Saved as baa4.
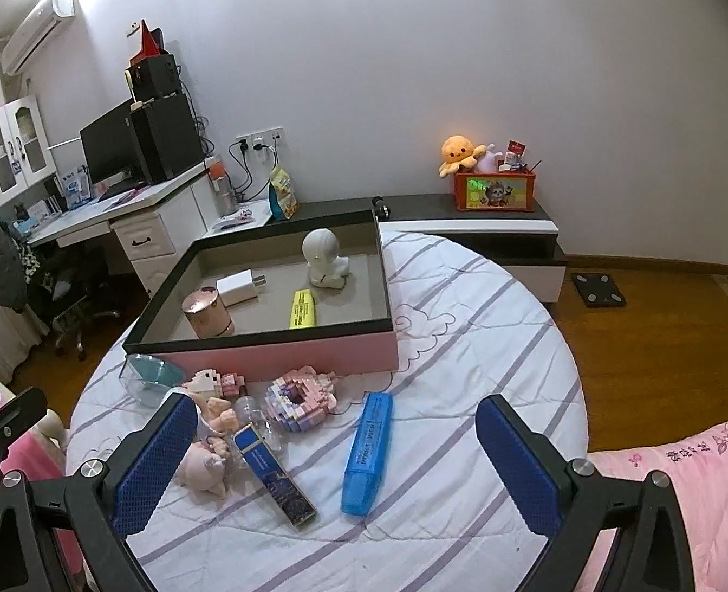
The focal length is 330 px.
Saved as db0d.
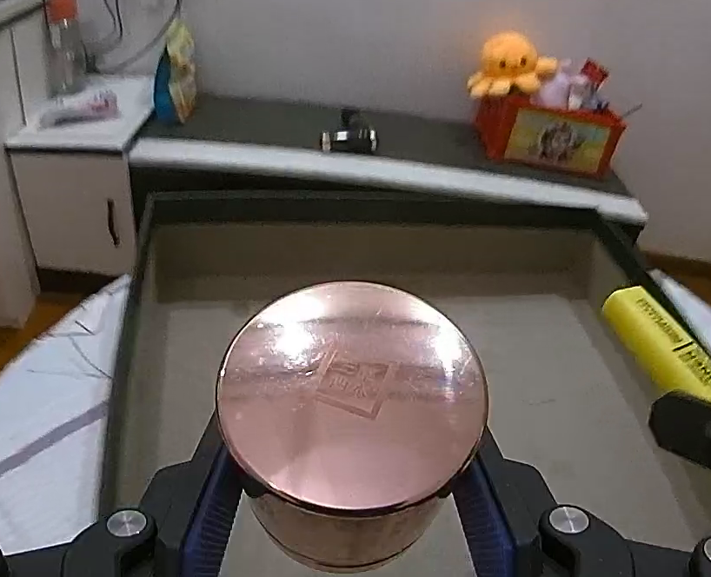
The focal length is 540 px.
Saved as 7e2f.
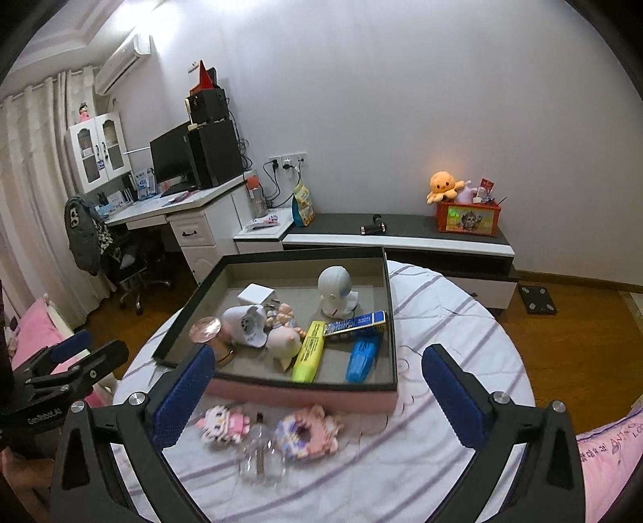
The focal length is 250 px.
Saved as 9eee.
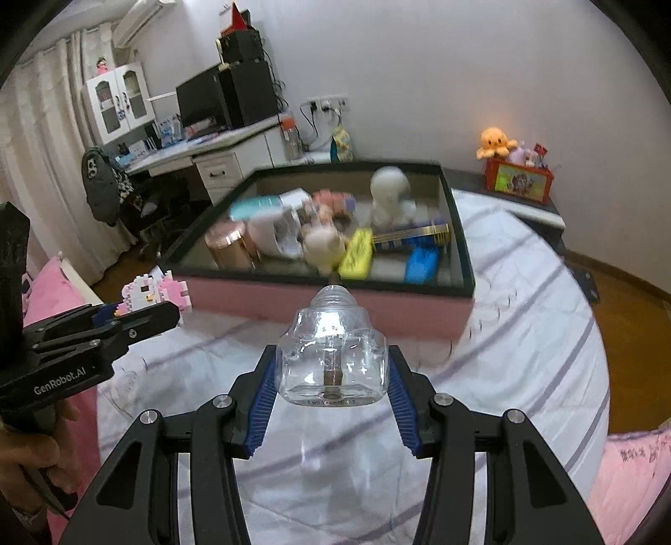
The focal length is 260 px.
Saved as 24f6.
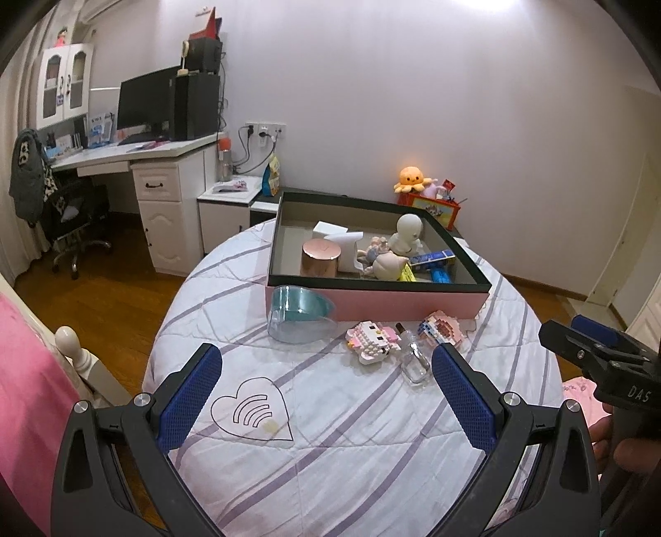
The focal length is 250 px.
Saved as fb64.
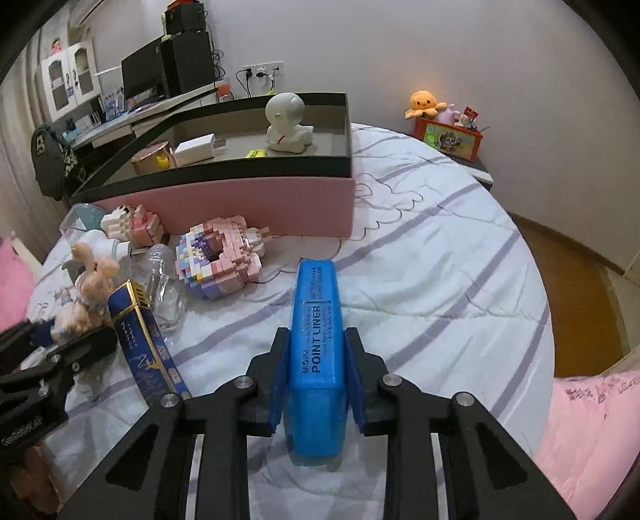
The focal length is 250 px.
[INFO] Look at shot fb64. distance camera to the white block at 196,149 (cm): 24.6
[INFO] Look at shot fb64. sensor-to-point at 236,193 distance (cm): 14.7
